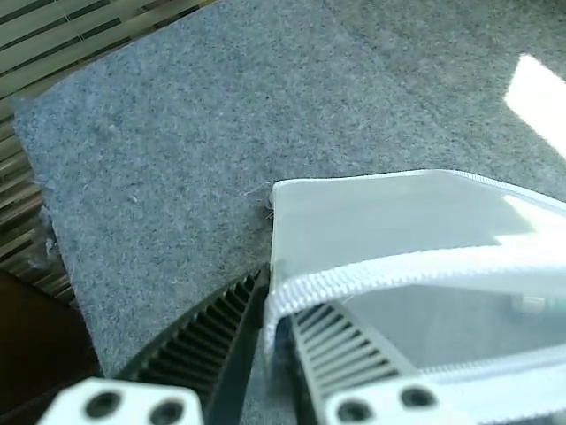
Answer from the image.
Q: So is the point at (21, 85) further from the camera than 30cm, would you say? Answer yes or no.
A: Yes
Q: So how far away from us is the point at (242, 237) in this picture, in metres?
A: Looking through the camera, the point at (242, 237) is about 0.281m away.
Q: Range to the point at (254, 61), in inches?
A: The camera is separated from the point at (254, 61) by 13.6in.
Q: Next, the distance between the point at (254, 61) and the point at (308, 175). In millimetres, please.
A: The 3D distance between the point at (254, 61) and the point at (308, 175) comes to 123mm.
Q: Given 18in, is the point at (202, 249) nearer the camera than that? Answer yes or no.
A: Yes
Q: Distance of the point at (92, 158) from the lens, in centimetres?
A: Seen from the camera, the point at (92, 158) lies at a depth of 32.8cm.
